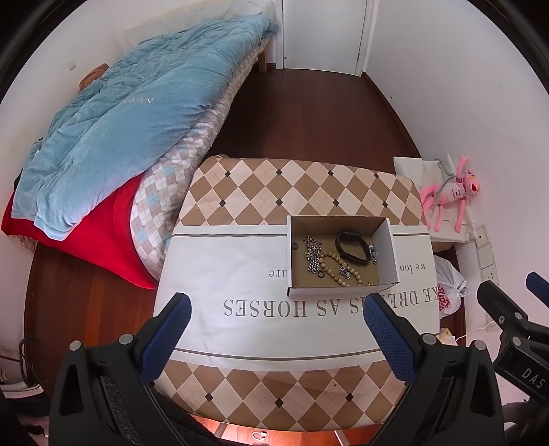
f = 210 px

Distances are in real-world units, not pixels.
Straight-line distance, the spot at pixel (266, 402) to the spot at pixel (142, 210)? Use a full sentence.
distance from the spot at pixel (266, 402) to the spot at pixel (142, 210) is roughly 45.7cm

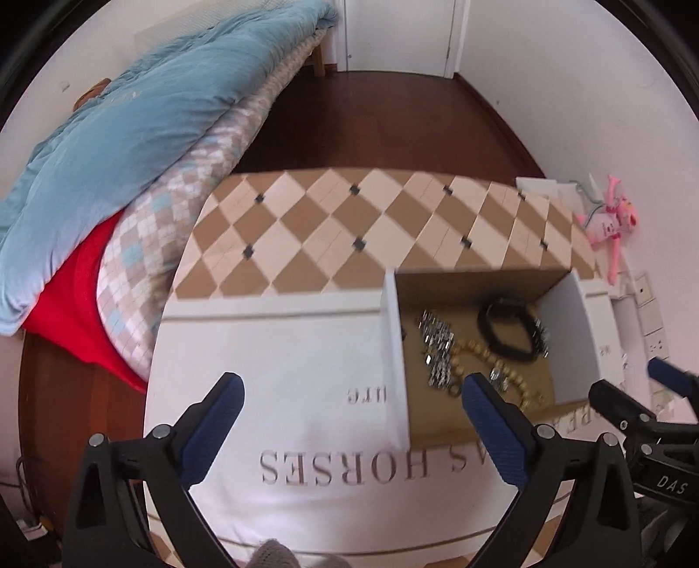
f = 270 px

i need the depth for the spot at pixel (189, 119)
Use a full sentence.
The range from the camera to the spot at pixel (189, 119) is 29.8cm.

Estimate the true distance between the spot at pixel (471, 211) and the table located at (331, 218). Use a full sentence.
Measured point to point, the spot at pixel (471, 211) and the table located at (331, 218) are 17.2cm apart.

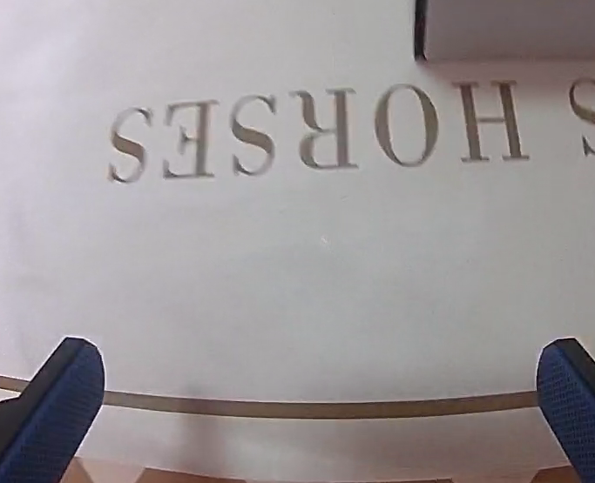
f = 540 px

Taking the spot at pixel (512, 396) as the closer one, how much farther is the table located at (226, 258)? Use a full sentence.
The distance from the camera to the table located at (226, 258) exceeds that to the spot at pixel (512, 396) by 2.4cm.

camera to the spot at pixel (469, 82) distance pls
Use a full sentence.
Relative to the camera, the spot at pixel (469, 82) sits at a depth of 16.5cm.

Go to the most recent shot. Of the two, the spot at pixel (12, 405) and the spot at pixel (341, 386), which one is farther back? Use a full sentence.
From the camera's viewpoint, the farther of the spot at pixel (12, 405) and the spot at pixel (341, 386) is the spot at pixel (341, 386).

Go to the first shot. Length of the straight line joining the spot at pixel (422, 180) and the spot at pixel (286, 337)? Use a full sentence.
The distance of the spot at pixel (422, 180) from the spot at pixel (286, 337) is about 89.8cm.

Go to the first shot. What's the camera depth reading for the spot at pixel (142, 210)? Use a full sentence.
The distance from the camera to the spot at pixel (142, 210) is 40.2cm.

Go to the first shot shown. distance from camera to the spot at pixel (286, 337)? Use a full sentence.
The picture puts the spot at pixel (286, 337) at a depth of 32.0cm.

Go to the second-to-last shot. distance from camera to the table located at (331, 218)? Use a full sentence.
The camera sees the table located at (331, 218) at a depth of 29.3cm.

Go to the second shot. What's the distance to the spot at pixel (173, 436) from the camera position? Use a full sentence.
The camera sees the spot at pixel (173, 436) at a depth of 6.2cm.

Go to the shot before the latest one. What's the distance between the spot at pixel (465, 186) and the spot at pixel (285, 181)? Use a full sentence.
From the spot at pixel (465, 186) to the spot at pixel (285, 181) it is 23.9cm.

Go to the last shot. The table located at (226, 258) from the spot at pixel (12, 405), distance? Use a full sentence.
Going straight from the table located at (226, 258) to the spot at pixel (12, 405) covers 9.0cm.

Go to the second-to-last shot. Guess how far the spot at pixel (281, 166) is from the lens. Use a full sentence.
Along the camera's viewing axis, the spot at pixel (281, 166) is 100.6cm out.

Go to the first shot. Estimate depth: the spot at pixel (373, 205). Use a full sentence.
The spot at pixel (373, 205) appears at a camera distance of 43.2cm.

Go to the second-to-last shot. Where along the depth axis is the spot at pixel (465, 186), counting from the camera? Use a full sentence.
Seen from the camera, the spot at pixel (465, 186) lies at a depth of 31.7cm.

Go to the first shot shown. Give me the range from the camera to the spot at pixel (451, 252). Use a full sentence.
The picture puts the spot at pixel (451, 252) at a depth of 76.1cm.

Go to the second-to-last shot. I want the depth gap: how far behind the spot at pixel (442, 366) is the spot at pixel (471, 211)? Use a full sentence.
The range offset of the spot at pixel (471, 211) beyond the spot at pixel (442, 366) is 7.8cm.

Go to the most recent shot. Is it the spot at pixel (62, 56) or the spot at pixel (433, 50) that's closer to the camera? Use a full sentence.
Looking at the spot at pixel (62, 56) and the spot at pixel (433, 50), the camera sits closer to the spot at pixel (433, 50).

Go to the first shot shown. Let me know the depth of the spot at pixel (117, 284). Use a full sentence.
The distance from the camera to the spot at pixel (117, 284) comes out to 79.3cm.

